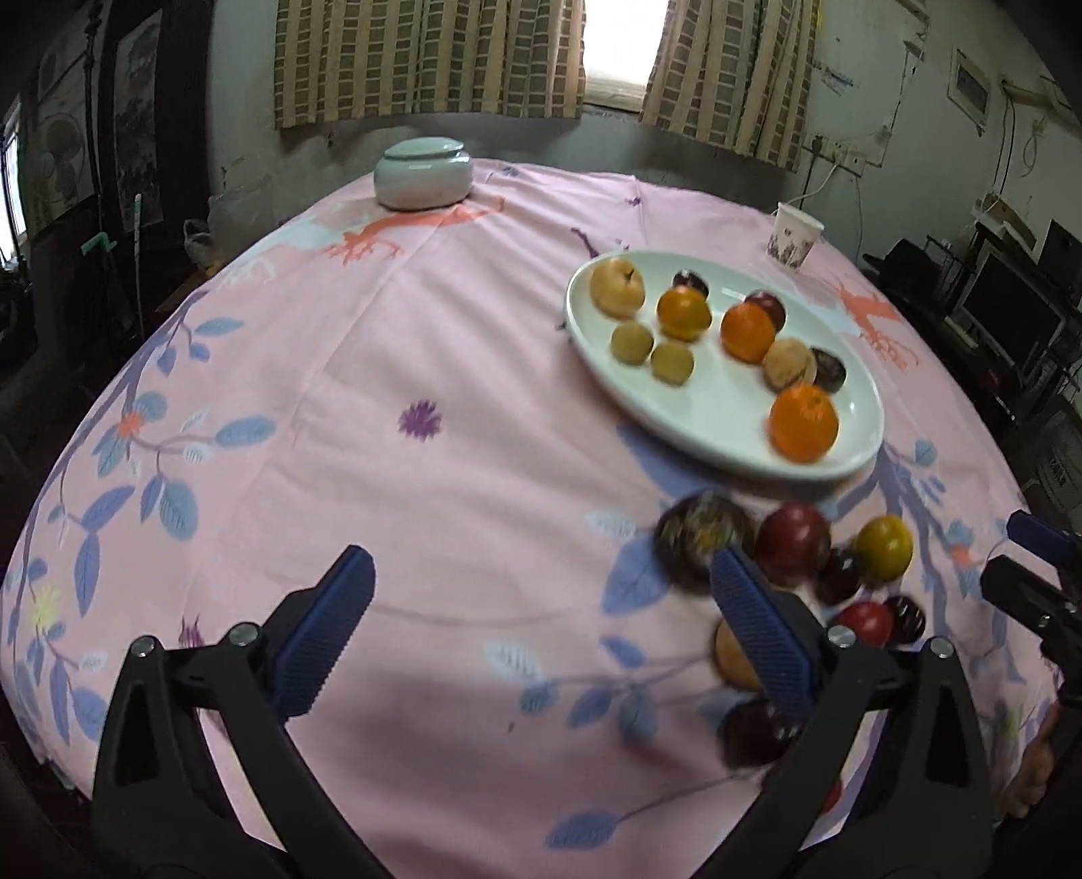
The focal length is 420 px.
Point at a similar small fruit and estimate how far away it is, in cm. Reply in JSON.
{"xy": [670, 361], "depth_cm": 24.8}
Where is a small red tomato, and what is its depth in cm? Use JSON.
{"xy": [794, 535], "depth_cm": 15.5}
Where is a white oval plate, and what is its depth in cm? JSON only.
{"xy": [715, 416], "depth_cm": 24.3}
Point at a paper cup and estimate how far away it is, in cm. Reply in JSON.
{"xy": [798, 230], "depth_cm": 41.8}
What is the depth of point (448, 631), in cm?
14.8
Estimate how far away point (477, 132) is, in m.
0.95
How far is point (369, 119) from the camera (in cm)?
90.2
